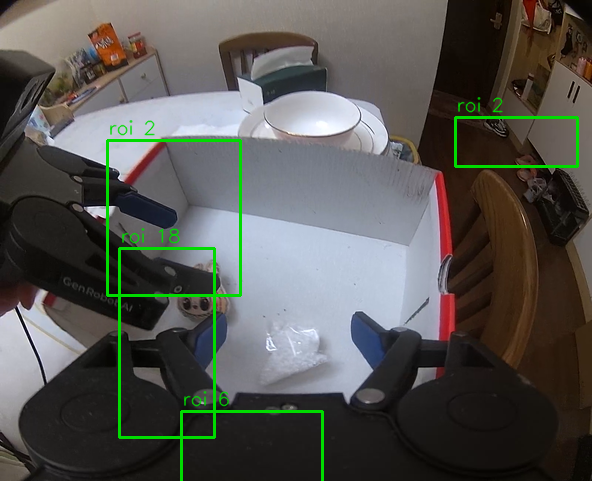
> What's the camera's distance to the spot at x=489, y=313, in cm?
27.1
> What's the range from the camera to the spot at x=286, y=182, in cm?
26.6
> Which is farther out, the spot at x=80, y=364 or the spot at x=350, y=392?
spot at x=350, y=392
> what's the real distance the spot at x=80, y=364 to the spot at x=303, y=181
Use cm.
23.7
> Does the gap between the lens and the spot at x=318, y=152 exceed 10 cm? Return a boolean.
True
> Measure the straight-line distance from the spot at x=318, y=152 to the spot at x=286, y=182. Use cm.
5.0
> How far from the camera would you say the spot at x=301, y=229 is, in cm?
30.6
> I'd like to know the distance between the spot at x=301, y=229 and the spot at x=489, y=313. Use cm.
25.9
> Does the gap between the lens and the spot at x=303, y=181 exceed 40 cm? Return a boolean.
False
